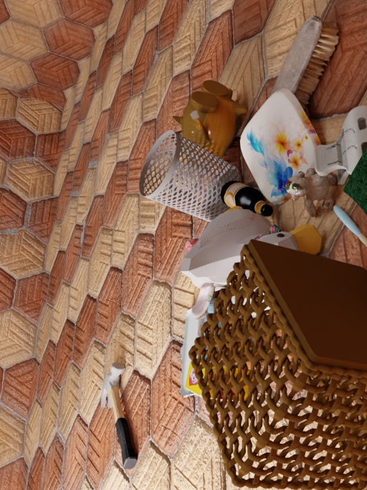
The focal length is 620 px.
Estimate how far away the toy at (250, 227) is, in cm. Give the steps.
Edge pixels: (182, 272), (314, 226)
Physical size across the view ≈ 25.7 cm
Size in the image = √((314 - 182)² + (272 - 226)²) = 140 px
Depth = focal length × physical size / size in the image = 620 × 25.7 / 140 = 113.8 cm
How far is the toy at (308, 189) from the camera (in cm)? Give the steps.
Edge pixels: (285, 186), (337, 186)
Physical size across the view ≈ 9.0 cm
Size in the image = 337 - 285 = 52 px
Depth = focal length × physical size / size in the image = 620 × 9.0 / 52 = 107.3 cm
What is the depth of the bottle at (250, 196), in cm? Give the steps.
Edge pixels: (220, 192), (273, 205)
Physical size across the view ≈ 11.3 cm
Size in the image = √((273 - 220)² + (205 - 192)²) = 55 px
Depth = focal length × physical size / size in the image = 620 × 11.3 / 55 = 127.4 cm
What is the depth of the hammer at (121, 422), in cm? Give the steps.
Edge pixels: (113, 363), (127, 469)
Physical size across the view ≈ 29.3 cm
Size in the image = √((127 - 113)² + (469 - 363)²) = 107 px
Depth = focal length × physical size / size in the image = 620 × 29.3 / 107 = 169.8 cm
